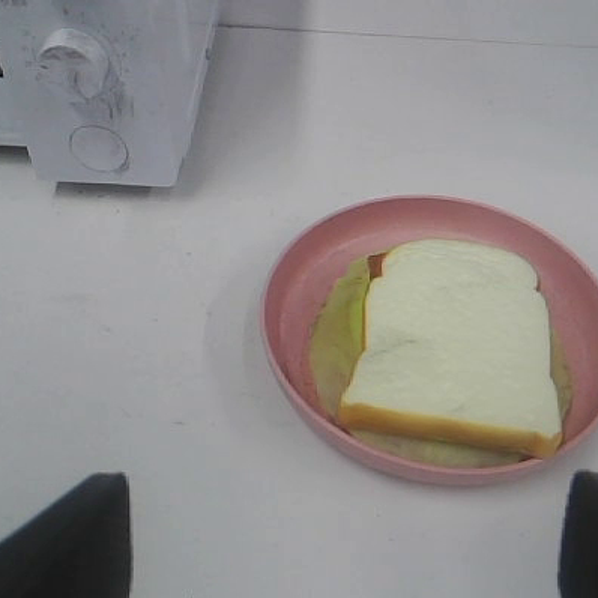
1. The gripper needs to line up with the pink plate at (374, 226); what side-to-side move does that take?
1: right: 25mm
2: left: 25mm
1
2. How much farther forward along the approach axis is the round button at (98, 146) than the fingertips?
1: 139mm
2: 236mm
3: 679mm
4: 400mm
4
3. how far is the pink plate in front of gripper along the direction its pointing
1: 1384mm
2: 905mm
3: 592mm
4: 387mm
4
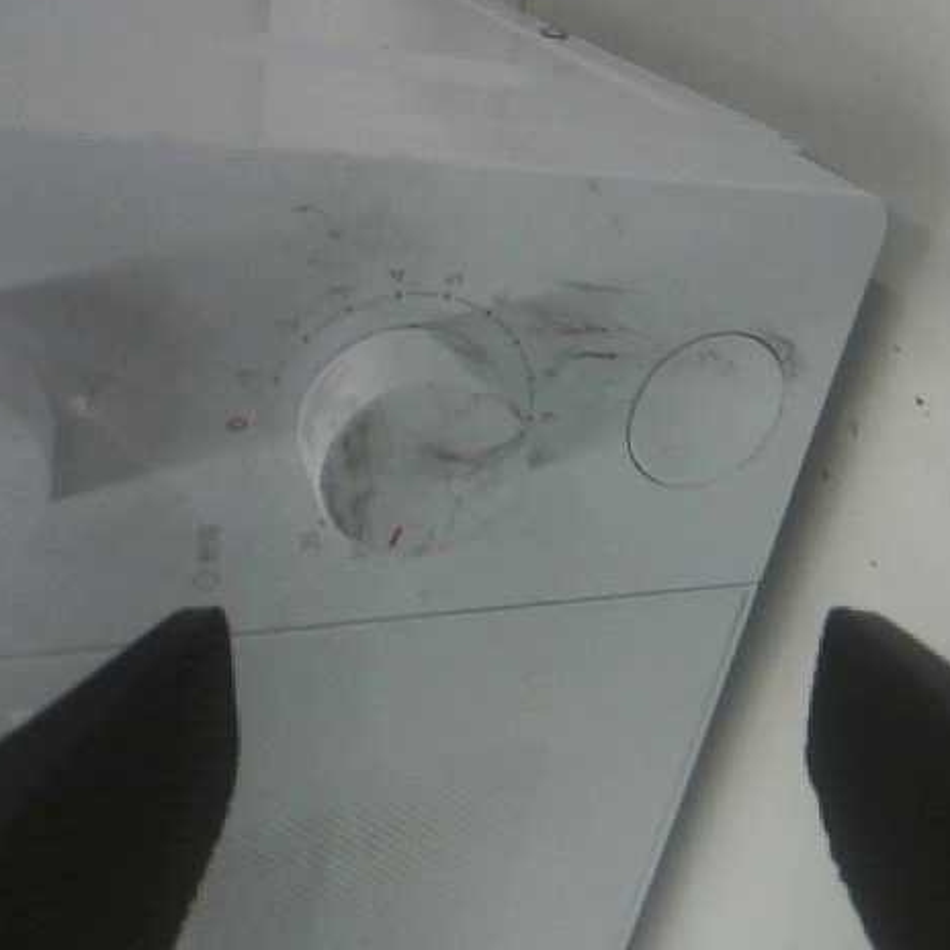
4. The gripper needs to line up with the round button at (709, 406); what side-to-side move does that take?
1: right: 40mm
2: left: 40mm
1
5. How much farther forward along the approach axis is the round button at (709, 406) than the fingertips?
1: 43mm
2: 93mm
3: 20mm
2
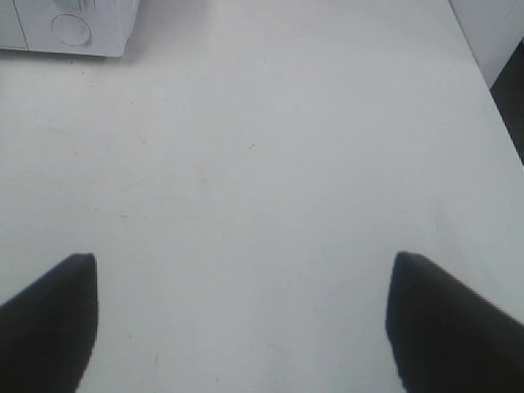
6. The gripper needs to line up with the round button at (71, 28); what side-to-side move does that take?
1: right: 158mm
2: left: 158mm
2
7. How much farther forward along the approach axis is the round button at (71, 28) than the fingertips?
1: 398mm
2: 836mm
1
